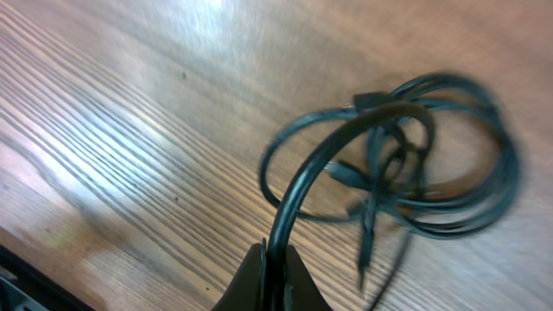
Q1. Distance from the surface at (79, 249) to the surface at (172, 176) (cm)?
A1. about 13.6 cm

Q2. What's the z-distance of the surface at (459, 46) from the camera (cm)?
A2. about 19.7 cm

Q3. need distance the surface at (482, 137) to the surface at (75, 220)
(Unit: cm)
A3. about 37.0 cm

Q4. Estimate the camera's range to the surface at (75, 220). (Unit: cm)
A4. about 27.9 cm

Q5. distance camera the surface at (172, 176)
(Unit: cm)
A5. about 25.3 cm

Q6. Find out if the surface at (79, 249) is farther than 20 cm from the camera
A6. yes

